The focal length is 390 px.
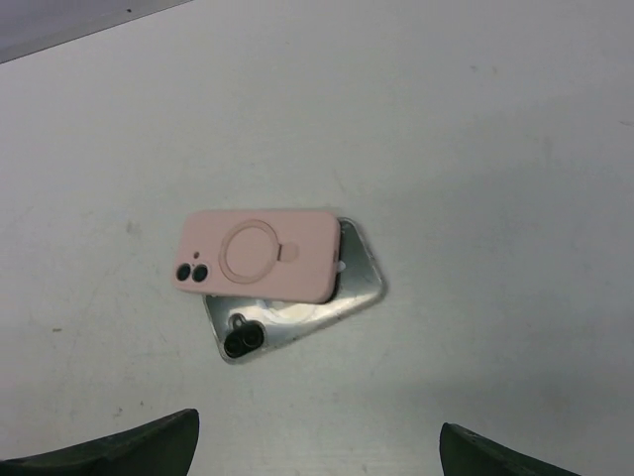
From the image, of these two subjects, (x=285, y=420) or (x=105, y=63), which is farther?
(x=105, y=63)

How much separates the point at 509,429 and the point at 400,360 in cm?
8.6

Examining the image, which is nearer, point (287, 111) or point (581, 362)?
point (581, 362)

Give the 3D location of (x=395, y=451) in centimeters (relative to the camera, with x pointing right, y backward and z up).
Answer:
(6.0, -28.8, -16.0)

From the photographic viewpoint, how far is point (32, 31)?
15.76 inches

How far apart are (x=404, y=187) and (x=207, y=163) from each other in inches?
6.66

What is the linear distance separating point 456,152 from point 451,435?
8.64 inches

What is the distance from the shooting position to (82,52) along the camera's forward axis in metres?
0.382

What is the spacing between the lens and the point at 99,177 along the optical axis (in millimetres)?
369

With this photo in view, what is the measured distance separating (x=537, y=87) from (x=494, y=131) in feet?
0.133

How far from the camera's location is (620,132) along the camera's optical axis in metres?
0.257

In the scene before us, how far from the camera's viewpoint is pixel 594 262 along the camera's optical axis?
0.847 feet

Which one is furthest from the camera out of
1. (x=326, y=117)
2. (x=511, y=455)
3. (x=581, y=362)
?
(x=326, y=117)

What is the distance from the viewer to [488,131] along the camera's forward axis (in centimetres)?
27.9

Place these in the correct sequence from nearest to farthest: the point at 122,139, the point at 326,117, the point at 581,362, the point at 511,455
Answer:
1. the point at 511,455
2. the point at 581,362
3. the point at 326,117
4. the point at 122,139

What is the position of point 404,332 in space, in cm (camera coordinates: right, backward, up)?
(6.7, -29.0, -7.1)

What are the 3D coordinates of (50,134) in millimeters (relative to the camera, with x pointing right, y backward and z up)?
(-267, -389, 103)

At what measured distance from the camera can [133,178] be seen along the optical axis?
35.9 cm

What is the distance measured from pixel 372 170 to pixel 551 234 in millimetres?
132

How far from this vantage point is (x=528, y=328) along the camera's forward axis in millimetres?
267

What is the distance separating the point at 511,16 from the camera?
0.278 metres

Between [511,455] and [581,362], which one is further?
[581,362]

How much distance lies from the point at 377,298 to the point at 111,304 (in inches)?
9.71
